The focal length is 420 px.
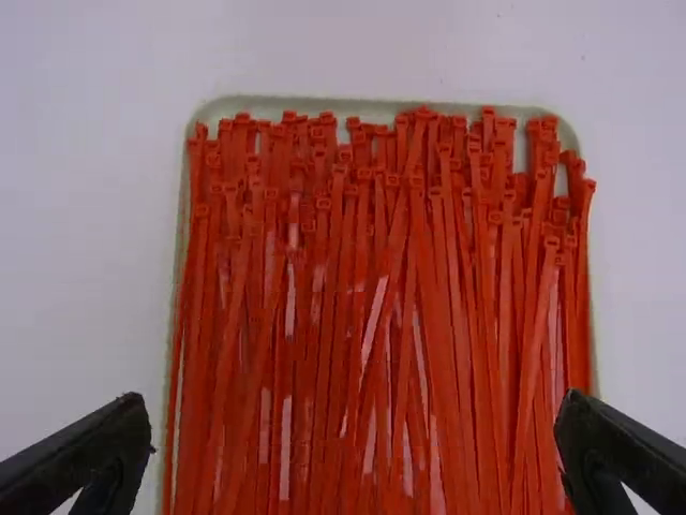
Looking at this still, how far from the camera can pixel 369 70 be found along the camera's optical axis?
0.965ft

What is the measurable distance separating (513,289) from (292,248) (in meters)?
0.140

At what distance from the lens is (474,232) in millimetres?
260

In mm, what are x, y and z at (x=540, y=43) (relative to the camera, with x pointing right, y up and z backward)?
(138, 160, -304)

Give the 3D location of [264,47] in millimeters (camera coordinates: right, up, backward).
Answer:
(-62, 151, -293)

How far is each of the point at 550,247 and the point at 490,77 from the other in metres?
0.131

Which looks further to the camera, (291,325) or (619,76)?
(619,76)

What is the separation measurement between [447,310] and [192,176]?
0.181 metres

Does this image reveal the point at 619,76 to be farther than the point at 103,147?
Yes

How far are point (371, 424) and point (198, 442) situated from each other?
101mm

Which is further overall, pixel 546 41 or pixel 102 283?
pixel 546 41

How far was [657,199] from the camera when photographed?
0.949 feet

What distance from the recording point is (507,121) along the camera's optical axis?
277 millimetres

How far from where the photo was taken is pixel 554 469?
249 millimetres

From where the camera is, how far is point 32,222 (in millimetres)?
265

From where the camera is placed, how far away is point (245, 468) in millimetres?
241

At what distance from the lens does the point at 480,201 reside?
0.857 ft

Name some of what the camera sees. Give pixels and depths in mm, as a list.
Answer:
- pale tray (214, 107): 277 mm
